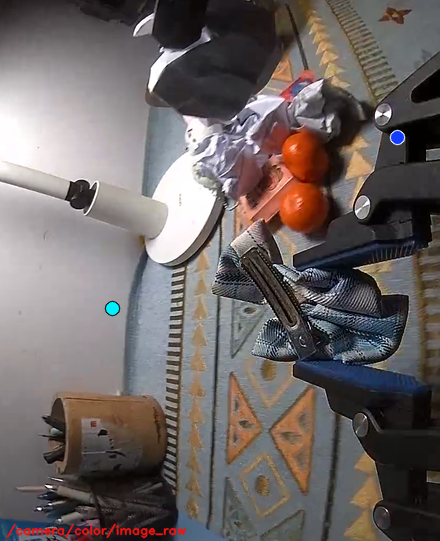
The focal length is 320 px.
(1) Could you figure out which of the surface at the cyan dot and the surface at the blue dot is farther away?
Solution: The surface at the cyan dot
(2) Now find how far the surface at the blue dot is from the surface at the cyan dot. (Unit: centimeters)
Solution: 40.6 cm
